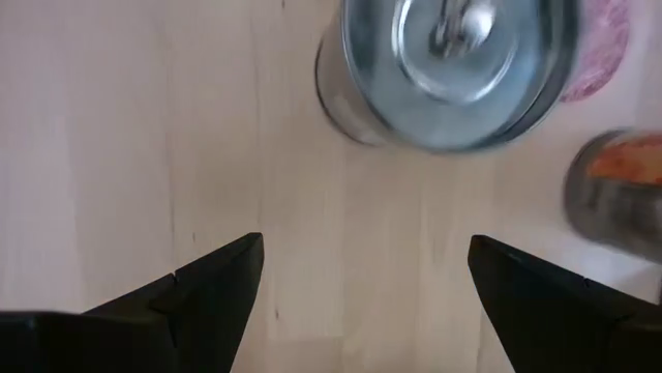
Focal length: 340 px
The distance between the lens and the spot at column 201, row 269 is 7.7 cm.
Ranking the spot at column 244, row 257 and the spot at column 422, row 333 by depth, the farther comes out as the spot at column 422, row 333.
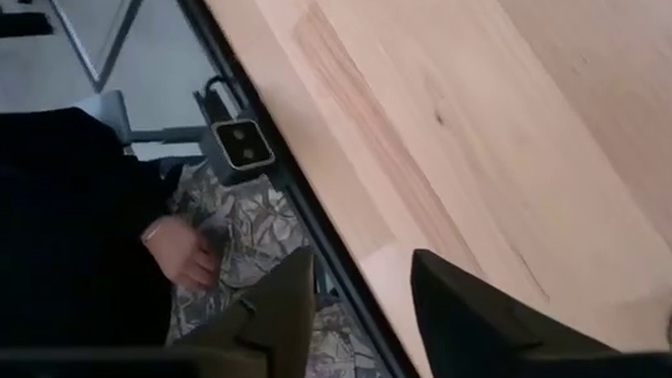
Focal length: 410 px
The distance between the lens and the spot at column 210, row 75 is 37.9 cm.
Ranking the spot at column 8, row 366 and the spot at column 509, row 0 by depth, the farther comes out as the spot at column 509, row 0.
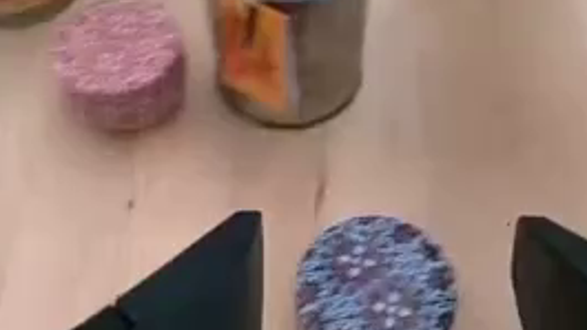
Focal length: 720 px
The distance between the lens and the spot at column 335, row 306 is 26.9 cm.
